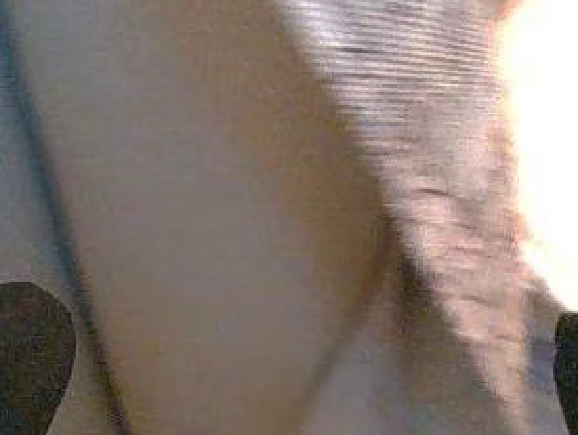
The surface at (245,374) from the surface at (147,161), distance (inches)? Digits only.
5.0

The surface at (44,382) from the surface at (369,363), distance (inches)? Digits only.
9.2

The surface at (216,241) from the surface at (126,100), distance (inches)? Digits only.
2.8

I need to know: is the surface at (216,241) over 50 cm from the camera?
No.

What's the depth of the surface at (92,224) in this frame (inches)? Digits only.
14.4

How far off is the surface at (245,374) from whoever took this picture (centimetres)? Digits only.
38.4

